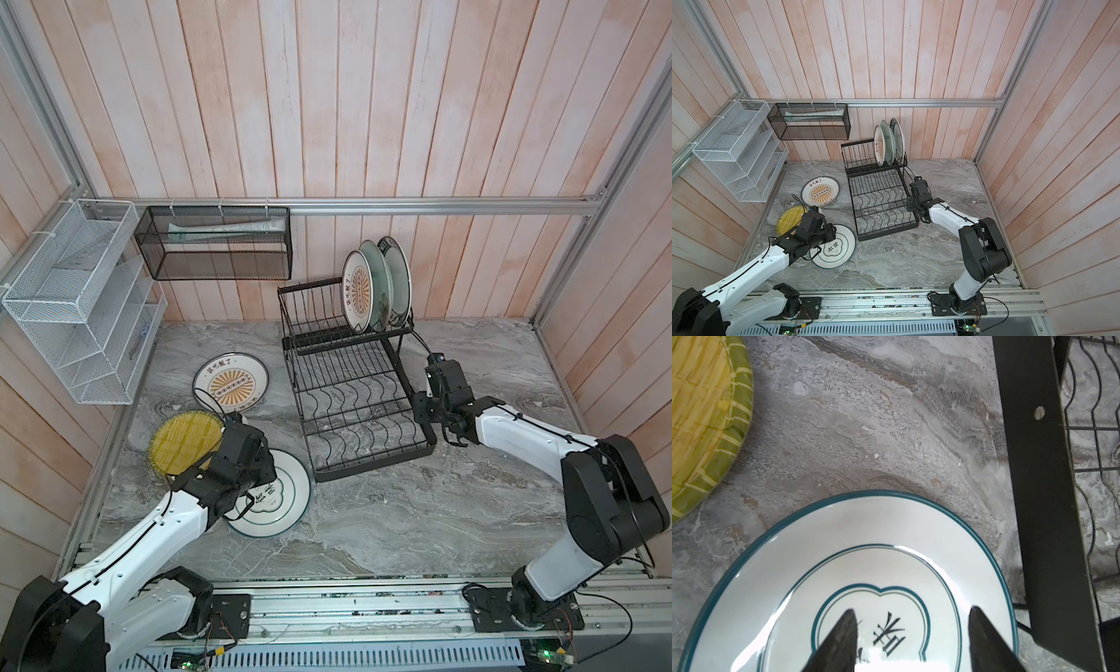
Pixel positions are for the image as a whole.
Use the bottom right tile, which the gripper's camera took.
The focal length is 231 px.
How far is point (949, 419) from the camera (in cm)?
20.3
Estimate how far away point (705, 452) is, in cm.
13.2
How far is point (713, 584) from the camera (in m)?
0.139
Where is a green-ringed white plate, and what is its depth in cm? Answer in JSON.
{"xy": [875, 540], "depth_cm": 16.3}
